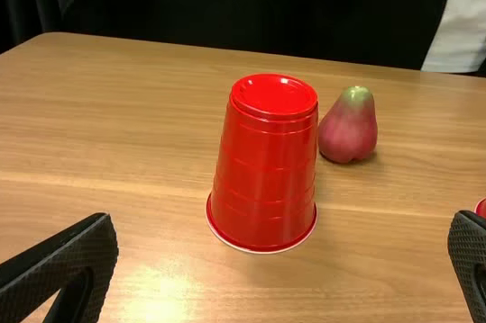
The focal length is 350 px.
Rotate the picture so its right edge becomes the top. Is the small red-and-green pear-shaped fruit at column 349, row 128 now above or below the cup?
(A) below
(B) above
B

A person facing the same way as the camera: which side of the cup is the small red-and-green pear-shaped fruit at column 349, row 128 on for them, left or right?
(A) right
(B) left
A

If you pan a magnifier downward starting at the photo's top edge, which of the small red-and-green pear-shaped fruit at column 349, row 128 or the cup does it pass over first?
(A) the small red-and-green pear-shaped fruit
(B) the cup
A

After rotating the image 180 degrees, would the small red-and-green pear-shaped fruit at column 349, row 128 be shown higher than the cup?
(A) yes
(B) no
B

